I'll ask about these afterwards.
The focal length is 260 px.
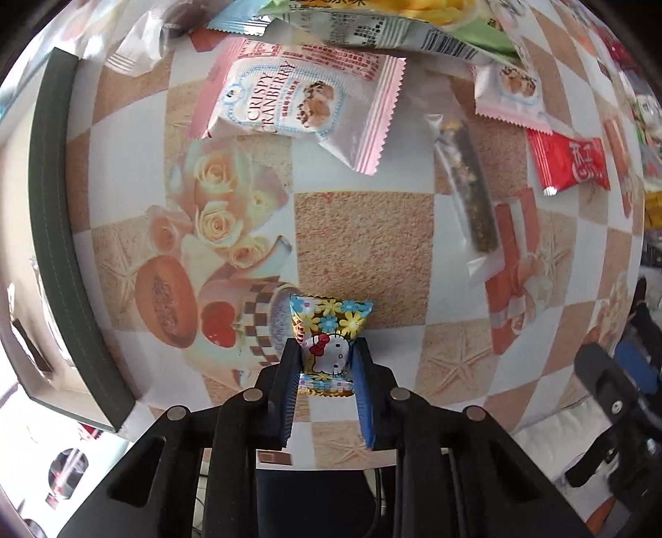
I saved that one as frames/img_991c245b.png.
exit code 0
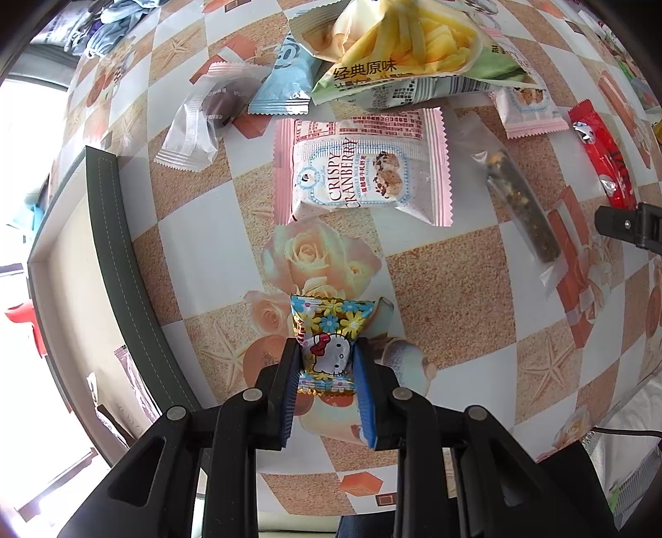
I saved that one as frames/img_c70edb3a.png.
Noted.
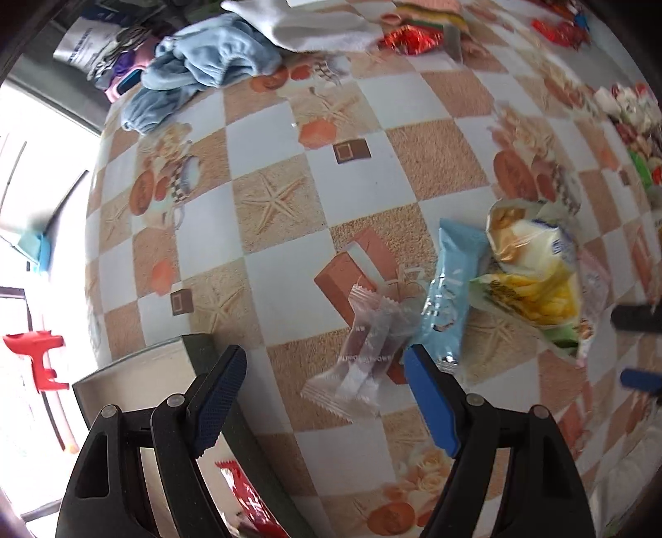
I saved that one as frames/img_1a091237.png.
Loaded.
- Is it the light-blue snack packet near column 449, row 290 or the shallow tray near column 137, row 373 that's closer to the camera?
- the light-blue snack packet
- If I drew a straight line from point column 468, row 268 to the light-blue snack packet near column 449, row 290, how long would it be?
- 0.7 inches
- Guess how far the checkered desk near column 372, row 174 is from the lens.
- 6.4 inches
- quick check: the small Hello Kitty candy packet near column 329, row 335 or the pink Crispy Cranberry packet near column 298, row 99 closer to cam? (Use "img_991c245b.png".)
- the pink Crispy Cranberry packet
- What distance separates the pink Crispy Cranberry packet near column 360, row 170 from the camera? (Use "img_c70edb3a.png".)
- 3.7 inches
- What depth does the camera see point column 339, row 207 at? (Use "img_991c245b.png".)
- 4.0 inches
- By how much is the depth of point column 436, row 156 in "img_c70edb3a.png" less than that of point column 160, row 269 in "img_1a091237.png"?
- 3.6 inches
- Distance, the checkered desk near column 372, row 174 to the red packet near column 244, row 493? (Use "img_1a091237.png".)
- 10.1 inches
